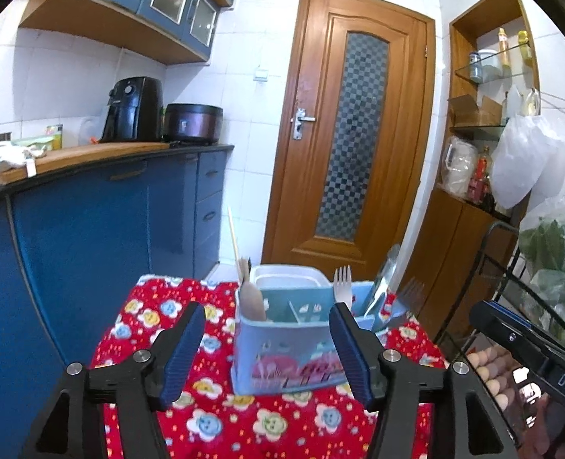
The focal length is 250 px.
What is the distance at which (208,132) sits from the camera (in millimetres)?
1126

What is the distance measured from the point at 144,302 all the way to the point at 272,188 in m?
1.117

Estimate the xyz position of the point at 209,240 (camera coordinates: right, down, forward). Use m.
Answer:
(-0.425, 0.063, 1.408)

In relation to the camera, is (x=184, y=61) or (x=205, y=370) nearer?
(x=205, y=370)

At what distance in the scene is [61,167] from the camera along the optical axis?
1.063 feet

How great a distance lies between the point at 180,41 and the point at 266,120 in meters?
0.665

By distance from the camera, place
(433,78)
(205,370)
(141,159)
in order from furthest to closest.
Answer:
(433,78) → (141,159) → (205,370)

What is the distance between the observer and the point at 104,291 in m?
0.543

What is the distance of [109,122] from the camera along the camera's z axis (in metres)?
0.704

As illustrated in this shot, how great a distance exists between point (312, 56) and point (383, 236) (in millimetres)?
1145

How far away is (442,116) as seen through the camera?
113.1cm

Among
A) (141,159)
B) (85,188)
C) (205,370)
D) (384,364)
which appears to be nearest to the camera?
(384,364)

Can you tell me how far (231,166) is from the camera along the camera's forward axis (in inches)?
56.30

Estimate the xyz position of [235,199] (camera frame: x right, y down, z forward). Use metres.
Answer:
(-0.287, -0.184, 1.495)

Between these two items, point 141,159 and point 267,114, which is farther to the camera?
point 267,114

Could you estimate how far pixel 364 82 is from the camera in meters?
1.173

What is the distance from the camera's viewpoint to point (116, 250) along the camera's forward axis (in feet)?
1.910

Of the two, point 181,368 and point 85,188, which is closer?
point 181,368

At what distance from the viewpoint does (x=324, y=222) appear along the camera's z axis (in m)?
1.469

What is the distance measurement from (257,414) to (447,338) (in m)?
0.486

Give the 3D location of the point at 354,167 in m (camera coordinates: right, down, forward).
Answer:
(0.412, -0.357, 1.346)

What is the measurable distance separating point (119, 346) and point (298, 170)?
4.094 feet

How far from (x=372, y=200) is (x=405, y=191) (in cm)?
21.6
